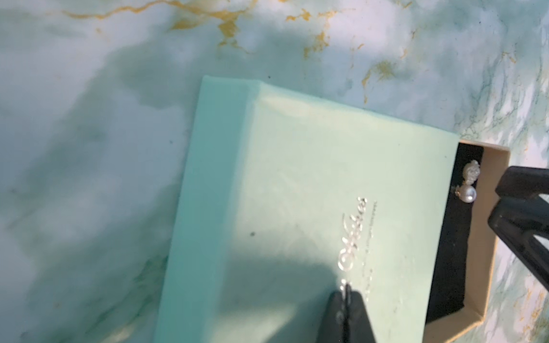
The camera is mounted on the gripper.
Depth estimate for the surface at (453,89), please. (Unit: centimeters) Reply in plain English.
Somewhere near 17.2cm.

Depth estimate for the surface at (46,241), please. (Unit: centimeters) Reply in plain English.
Somewhere near 9.2cm.

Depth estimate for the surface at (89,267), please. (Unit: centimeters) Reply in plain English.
Somewhere near 9.8cm.

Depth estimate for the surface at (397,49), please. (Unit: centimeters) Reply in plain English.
Somewhere near 14.2cm.

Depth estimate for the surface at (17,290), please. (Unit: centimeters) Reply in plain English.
Somewhere near 9.2cm.

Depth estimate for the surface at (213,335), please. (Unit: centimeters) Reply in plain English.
Somewhere near 8.3cm.

